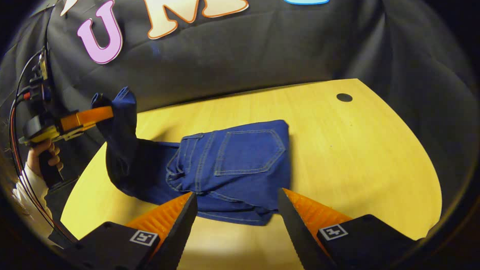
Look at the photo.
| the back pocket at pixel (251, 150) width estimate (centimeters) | 13 |
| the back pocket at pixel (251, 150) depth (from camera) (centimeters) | 31 |
